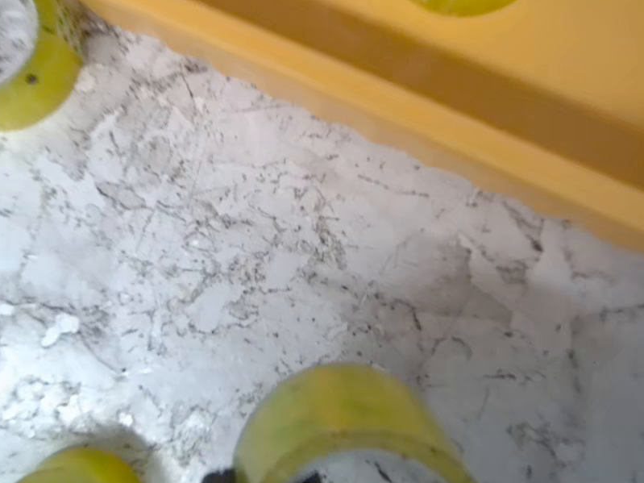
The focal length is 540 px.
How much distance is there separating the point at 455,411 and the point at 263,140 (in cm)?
9.0

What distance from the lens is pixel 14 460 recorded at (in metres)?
0.154

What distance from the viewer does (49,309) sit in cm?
15.7

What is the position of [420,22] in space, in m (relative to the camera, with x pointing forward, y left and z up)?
(0.163, -0.028, 0.061)

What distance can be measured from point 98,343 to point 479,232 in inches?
4.53

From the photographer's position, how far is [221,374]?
157 millimetres

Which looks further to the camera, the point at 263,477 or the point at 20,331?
the point at 20,331

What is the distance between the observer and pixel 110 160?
16.0 cm

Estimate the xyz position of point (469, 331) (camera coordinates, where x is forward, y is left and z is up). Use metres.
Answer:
(0.159, -0.040, -0.023)

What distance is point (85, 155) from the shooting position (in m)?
0.160

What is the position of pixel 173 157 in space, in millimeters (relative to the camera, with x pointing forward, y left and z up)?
(161, 46, 24)

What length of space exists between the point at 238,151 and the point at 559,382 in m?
0.108

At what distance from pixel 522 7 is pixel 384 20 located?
4.0 centimetres

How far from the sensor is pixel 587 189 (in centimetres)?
9.5

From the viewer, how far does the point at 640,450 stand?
0.158 m

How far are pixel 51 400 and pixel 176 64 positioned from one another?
102 mm

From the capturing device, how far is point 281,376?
0.157 meters

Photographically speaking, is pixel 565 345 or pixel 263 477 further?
pixel 565 345

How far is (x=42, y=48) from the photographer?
14.4cm

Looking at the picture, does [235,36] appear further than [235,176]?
No

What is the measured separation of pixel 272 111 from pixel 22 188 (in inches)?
3.18
